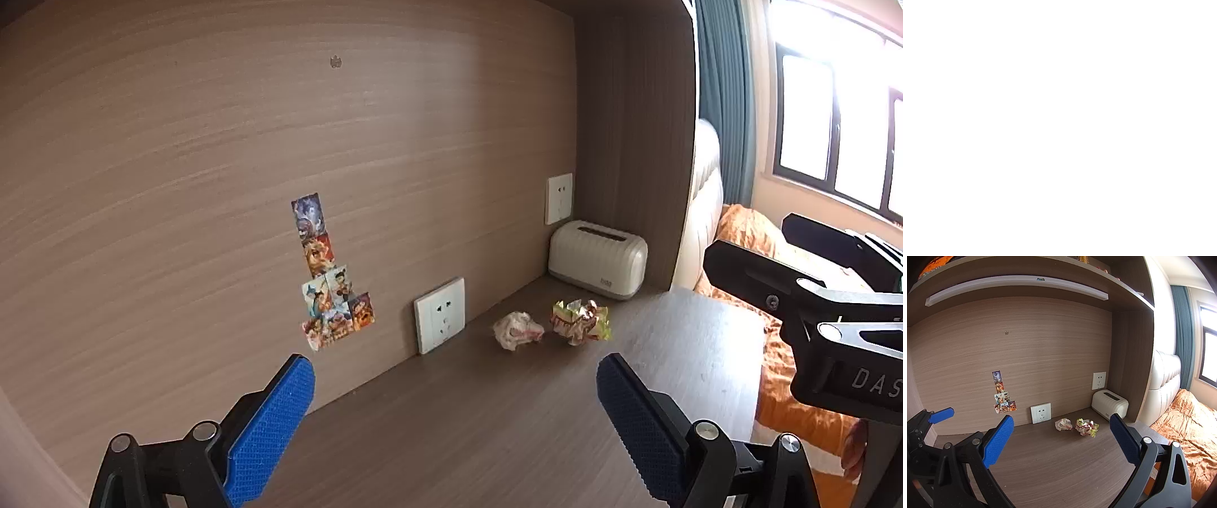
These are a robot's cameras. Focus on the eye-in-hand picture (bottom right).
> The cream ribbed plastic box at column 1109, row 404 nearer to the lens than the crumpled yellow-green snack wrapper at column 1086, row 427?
no
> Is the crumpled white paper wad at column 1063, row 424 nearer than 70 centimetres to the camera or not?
yes
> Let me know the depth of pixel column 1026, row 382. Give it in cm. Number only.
41.8
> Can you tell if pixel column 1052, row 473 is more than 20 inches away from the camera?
no
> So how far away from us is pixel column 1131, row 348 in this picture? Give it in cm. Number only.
43.7
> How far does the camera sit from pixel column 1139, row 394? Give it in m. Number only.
0.437
